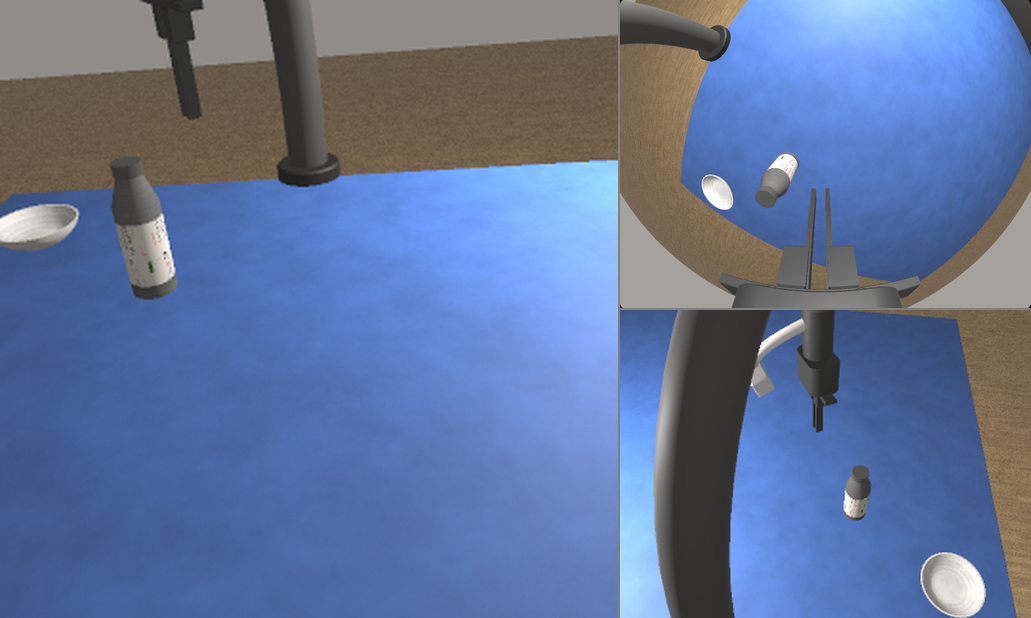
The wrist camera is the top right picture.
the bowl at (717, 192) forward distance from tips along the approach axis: 190mm.
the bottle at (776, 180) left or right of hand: Left.
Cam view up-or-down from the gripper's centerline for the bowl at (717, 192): Down.
